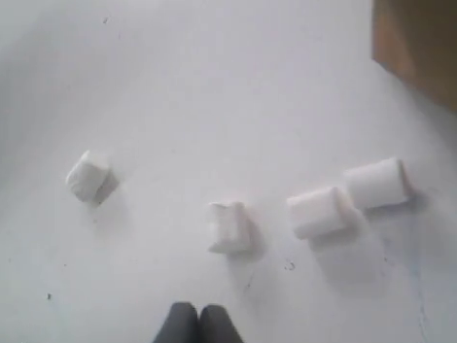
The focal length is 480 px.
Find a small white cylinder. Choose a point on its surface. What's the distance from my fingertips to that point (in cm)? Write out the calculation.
Where the fingertips would meet: at (197, 340), depth ≈ 12.0 cm
Small white cylinder: at (376, 185), depth ≈ 23.4 cm
Forward = object depth − fingertip depth = 23.4 − 12.0 = 11.4 cm
Right of the fingertips ≈ 8.7 cm
Down from the fingertips ≈ -4.6 cm
Straight-line distance = √(forward² + right² + down²) = √(11.4² + 8.7² + (-4.6)²) = 15.1 cm
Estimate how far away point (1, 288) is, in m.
0.350
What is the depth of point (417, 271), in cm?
23.2
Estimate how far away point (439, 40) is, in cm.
19.0
